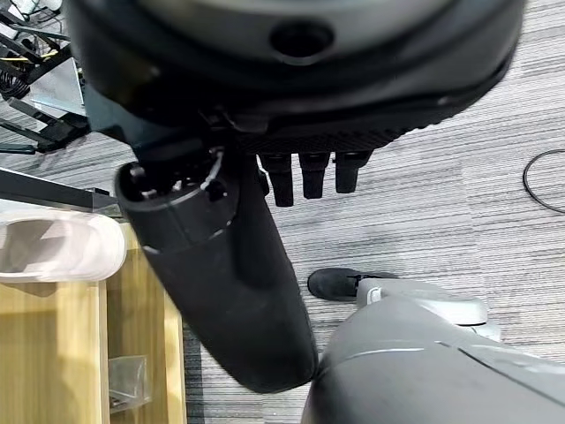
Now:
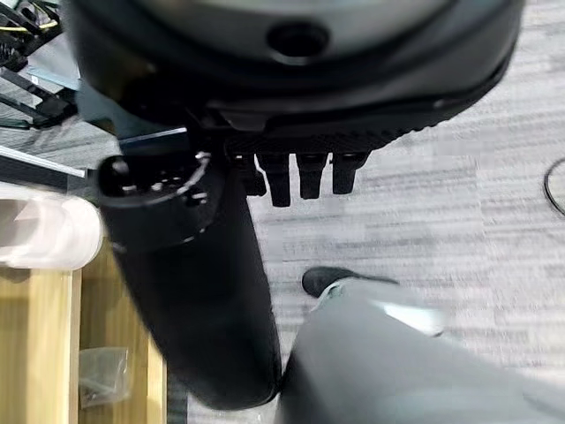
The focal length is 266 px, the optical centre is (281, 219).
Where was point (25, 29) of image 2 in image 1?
[26, 59]
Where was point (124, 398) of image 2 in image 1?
[144, 402]
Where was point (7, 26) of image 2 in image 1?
[8, 57]
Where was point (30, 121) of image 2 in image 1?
[35, 145]
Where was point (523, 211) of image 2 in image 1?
[506, 204]
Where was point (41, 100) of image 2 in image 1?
[45, 125]
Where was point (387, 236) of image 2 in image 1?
[384, 234]
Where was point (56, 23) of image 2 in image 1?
[57, 52]
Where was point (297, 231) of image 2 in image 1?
[299, 235]
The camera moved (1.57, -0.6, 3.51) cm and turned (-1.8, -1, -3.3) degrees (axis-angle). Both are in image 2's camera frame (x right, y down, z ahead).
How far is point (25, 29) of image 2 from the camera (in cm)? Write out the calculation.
Same point in image 1: (26, 59)
Lens distortion: too large to triangulate
Estimated depth ≈ 74.2 cm
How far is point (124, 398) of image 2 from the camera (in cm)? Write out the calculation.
Same point in image 1: (144, 402)
Lens distortion: small
With the camera's turn undone = (144, 402) rotated by (1.8, 1, 3.3) degrees = (143, 381)
Disparity in x = 143 - 124 = 19 px
Pixels from centre = 143 - 281 = -138 px
Depth = (focal length · move right - pixels from centre · move ahead) / disparity = (266 · 1.57 - (-138) · 3.51) / 19 = (417.62 - (-484.38)) / 19 = 902 / 19 = 47.5 cm
